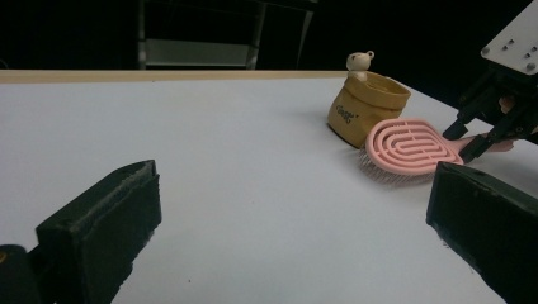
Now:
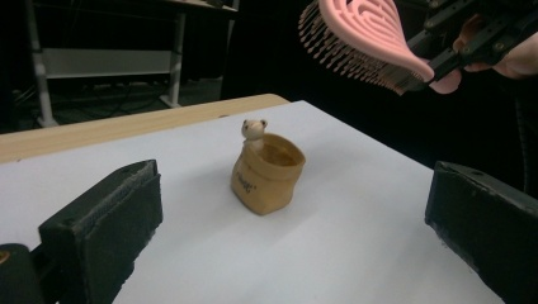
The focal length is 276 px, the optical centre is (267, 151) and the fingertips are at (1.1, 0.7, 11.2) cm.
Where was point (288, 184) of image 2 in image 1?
[392, 113]
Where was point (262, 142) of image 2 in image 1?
[365, 75]
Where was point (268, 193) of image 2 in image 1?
[370, 121]
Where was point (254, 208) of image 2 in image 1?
[351, 140]
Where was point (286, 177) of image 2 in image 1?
[391, 106]
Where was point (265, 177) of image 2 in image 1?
[370, 105]
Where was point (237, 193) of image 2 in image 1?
[334, 128]
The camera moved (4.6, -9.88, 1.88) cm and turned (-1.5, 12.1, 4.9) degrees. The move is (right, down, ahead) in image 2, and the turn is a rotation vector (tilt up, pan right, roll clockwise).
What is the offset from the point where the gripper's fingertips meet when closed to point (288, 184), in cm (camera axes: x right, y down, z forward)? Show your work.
Same point in image 1: (392, 113)
Lens distortion: small
Without the rotation = (392, 113) rotated by (1.5, -12.1, -4.9) degrees = (324, 101)
Disparity in y = 101 - 184 = -83 px
Pixels from centre = 101 - 151 = -50 px
Depth = (focal length * move down - pixels from centre * move ahead) / disparity = (276 * (-9.88) - (-50) * 1.88) / (-83) = (-2726.88 - (-94)) / (-83) = -2632.88 / (-83) = 31.7 cm
Right of the camera = (x - centre x) * depth / focal length = (288 - 267) * 31.7 / 276 = 2.4 cm
Down from the camera = (y - centre y) * depth / focal length = (184 - 151) * 31.7 / 276 = 3.8 cm
From the fingertips = (right, down, depth) - fingertips = (2.4, 3.8, 31.7) - (1.1, 0.7, 11.2) = (1.3, 3.1, 20.5) cm
Between the fingers? no
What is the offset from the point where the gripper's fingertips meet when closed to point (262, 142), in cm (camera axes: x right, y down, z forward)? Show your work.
Same point in image 1: (365, 75)
Lens distortion: small
Without the rotation = (365, 75) rotated by (1.5, -12.1, -4.9) degrees = (297, 66)
Disparity in y = 66 - 142 = -76 px
Pixels from centre = 66 - 151 = -85 px
Depth = (focal length * move down - pixels from centre * move ahead) / disparity = (276 * (-9.88) - (-85) * 1.88) / (-76) = (-2726.88 - (-159.8)) / (-76) = -2567.08 / (-76) = 33.8 cm
Right of the camera = (x - centre x) * depth / focal length = (262 - 267) * 33.8 / 276 = -0.6 cm
Down from the camera = (y - centre y) * depth / focal length = (142 - 151) * 33.8 / 276 = -1.1 cm
From the fingertips = (right, down, depth) - fingertips = (-0.6, -1.1, 33.8) - (1.1, 0.7, 11.2) = (-1.7, -1.8, 22.6) cm
Between the fingers? no
